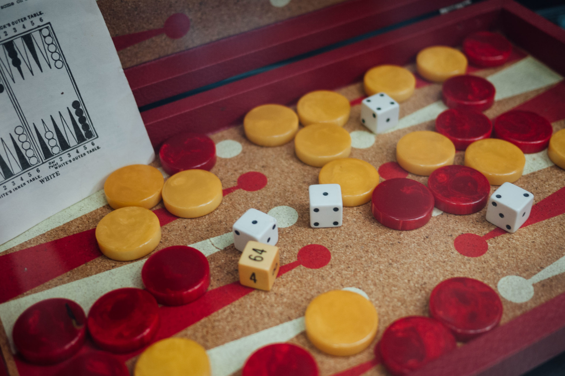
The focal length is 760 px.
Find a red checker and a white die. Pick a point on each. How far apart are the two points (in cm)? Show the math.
Red checker: at (465, 307), depth ≈ 31.6 cm
White die: at (509, 207), depth ≈ 34.1 cm
Difference in the image plane ≈ 4.8 cm
Depth difference = 34.1 − 31.6 = 2.5 cm
Total distance = √(difference in the image plane² + depth difference²) = √(4.8² + 2.5²) = 5.4 cm
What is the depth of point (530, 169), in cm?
38.0
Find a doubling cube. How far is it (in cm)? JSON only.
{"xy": [258, 265], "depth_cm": 32.3}
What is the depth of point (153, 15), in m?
0.384
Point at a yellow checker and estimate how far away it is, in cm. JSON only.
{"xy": [340, 322], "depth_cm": 31.1}
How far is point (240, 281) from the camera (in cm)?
33.4
